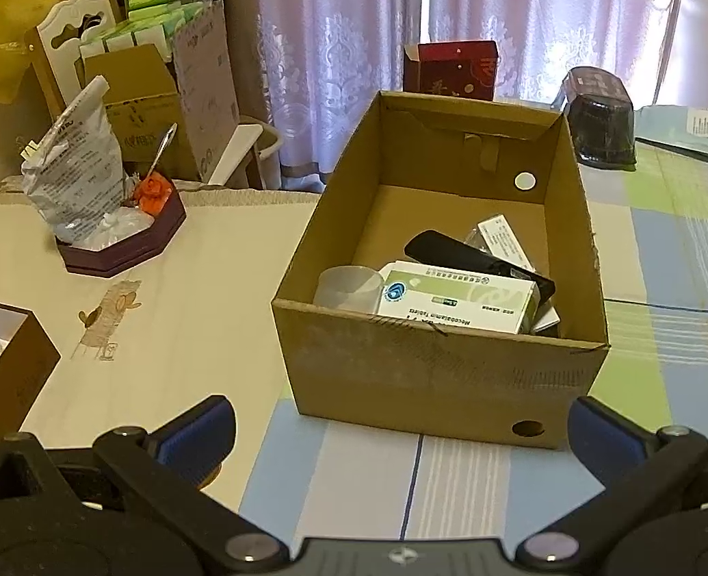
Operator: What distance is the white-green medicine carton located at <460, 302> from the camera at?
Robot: 36.0 cm
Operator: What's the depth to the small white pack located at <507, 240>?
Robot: 43.4 cm
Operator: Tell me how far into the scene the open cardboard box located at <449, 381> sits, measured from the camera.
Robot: 32.3 cm
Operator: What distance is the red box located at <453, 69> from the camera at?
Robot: 56.7 cm
